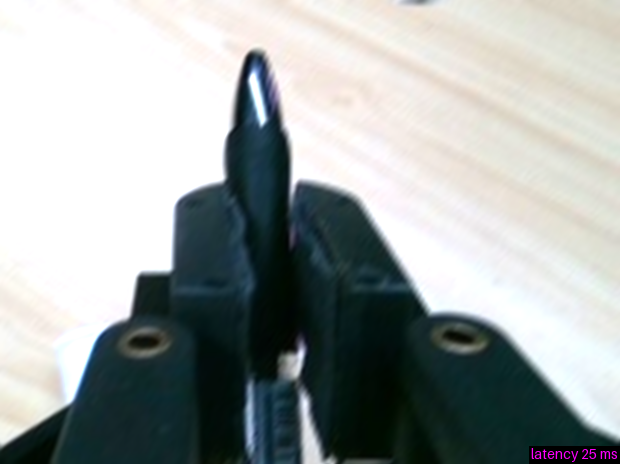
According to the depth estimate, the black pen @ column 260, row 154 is 3.8 inches from the camera.
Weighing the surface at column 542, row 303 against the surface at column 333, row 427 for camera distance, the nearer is the surface at column 333, row 427.
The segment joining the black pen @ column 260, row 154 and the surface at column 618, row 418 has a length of 7.9 inches.
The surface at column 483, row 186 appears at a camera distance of 11.0 inches.
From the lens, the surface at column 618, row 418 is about 9.6 inches away.
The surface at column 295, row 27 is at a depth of 12.0 inches.
